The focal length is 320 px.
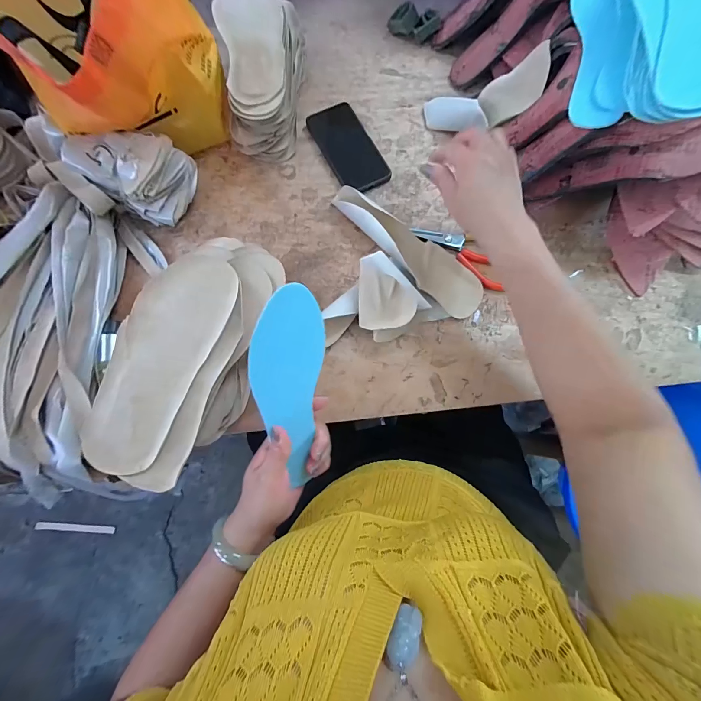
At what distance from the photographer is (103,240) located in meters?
0.445

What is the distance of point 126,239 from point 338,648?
0.547 m

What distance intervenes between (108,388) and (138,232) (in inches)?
10.54

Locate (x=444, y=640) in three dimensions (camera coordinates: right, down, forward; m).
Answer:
(0.058, 0.179, 0.197)

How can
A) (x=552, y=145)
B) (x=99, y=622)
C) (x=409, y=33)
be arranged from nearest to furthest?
(x=552, y=145), (x=409, y=33), (x=99, y=622)

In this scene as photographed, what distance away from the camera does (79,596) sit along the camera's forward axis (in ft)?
3.316

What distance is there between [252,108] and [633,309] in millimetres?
589

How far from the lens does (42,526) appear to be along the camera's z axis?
40.52 inches

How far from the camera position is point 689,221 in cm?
38.7

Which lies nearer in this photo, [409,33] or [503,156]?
[503,156]

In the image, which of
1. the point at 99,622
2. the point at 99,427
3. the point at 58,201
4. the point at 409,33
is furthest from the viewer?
the point at 99,622

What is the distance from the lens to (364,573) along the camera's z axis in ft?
0.791

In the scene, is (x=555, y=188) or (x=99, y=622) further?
(x=99, y=622)

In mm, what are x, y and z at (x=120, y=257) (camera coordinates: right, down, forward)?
(-330, -134, 457)

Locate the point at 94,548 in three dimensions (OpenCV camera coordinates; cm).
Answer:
(-83.3, 64.6, 104.0)

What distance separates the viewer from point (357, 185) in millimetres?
493

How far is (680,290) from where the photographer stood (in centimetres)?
44.1

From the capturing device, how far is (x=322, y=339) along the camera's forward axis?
0.998ft

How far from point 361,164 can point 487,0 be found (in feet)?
1.028

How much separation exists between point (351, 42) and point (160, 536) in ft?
4.537

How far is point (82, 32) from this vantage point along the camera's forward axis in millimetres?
294

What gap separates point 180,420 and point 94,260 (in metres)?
0.276

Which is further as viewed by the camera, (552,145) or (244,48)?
(244,48)
